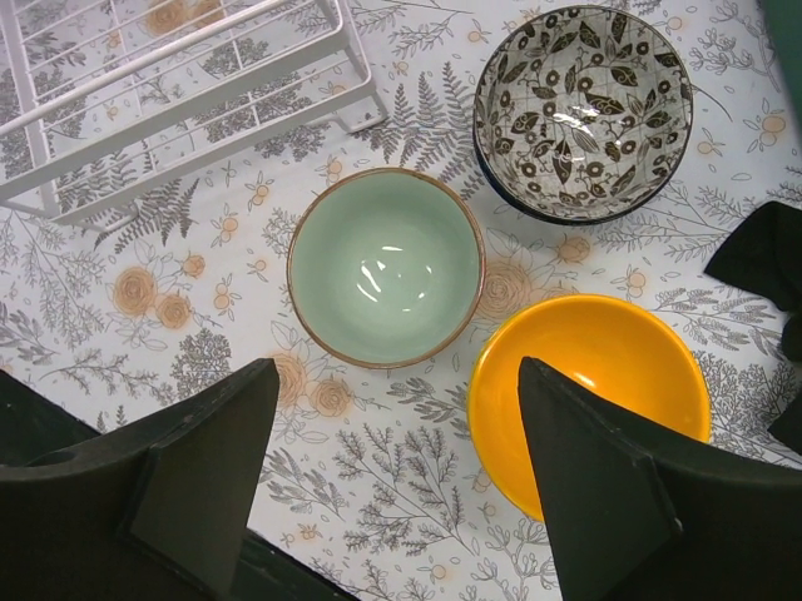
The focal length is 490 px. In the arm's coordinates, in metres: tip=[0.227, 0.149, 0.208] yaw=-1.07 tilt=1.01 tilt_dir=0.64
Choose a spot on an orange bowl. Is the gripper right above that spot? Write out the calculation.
Orange bowl: at (603, 341)
Spot straight below the gripper: (461, 368)
Error right in the picture ≈ 0.081 m
Error up in the picture ≈ 0.014 m
Picture right, in the arm's axes = (cos(yaw), sin(yaw)) = (cos(-1.07), sin(-1.07)) = (0.480, -0.877)
Picture up, in the arm's axes = (-sin(yaw), cos(yaw)) = (0.877, 0.480)
Move = error right × picture right + error up × picture up = 0.081 × (0.480, -0.877) + 0.014 × (0.877, 0.480) = (0.051, -0.064) m
New position = tip + move = (0.227, 0.149) + (0.051, -0.064) = (0.278, 0.085) m
Distance to move = √(0.051² + (-0.064)²) = 0.082 m
Lined up (within 0.02 m)? 0.082 ≥ 0.02, so no
